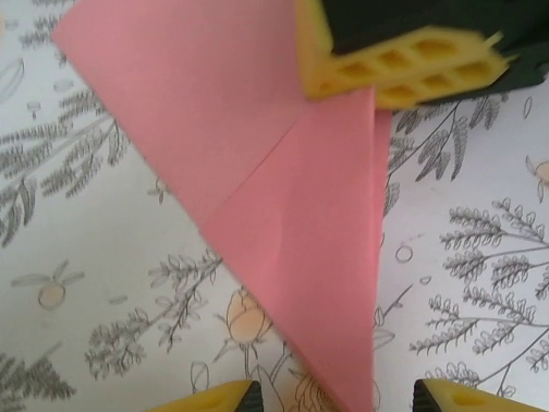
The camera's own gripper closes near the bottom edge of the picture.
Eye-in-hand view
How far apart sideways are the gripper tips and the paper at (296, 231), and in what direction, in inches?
0.5 left
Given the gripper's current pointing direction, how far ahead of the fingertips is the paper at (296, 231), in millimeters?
64
